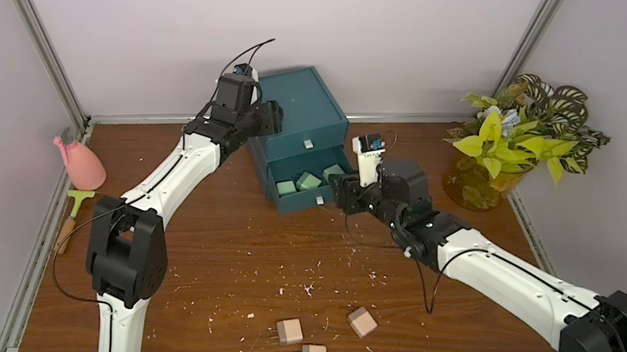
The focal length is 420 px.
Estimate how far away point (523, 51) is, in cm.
105.4
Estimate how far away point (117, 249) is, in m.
0.567
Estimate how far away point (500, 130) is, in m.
0.853
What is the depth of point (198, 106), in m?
0.751
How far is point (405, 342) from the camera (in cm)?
84.1
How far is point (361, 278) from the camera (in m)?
0.928
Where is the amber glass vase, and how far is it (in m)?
(487, 171), 0.800 m
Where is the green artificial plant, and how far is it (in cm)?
(528, 121), 86.9 cm
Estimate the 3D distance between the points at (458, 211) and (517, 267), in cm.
55.7
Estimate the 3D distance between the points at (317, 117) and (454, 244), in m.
0.426
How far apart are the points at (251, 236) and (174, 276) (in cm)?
19.5
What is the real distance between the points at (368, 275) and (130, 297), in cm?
55.7
